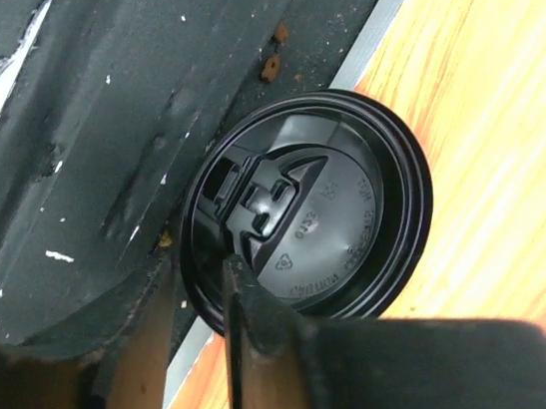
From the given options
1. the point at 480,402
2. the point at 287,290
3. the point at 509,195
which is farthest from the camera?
the point at 509,195

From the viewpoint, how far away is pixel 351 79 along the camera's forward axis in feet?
0.51

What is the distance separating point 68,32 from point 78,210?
0.172ft

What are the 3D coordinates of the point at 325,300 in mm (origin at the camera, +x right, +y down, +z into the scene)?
(20, 37, 168)

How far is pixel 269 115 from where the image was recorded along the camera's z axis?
0.14 meters

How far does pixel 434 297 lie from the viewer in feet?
0.65

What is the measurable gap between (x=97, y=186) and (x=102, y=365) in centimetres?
7.8

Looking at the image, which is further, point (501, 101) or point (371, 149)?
point (501, 101)

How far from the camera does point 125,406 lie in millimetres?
76

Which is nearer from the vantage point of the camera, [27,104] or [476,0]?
[27,104]

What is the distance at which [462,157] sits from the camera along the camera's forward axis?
18.2cm

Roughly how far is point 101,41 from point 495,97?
0.15 metres

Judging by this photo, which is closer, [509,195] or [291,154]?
[291,154]

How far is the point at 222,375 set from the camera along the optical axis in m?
0.17

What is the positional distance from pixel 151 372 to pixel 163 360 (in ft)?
0.07

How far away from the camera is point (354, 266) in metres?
0.17

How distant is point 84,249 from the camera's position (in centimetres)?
13.2

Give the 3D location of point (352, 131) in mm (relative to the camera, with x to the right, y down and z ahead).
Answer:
(27, -25, 153)

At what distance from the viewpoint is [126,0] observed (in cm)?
11.6

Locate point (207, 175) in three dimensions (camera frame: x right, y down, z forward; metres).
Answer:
(-0.022, -0.010, 0.140)

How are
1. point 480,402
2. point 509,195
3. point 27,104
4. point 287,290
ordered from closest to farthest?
point 480,402 → point 27,104 → point 287,290 → point 509,195

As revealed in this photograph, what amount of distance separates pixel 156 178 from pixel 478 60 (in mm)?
128

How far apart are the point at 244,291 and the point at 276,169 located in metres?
0.06
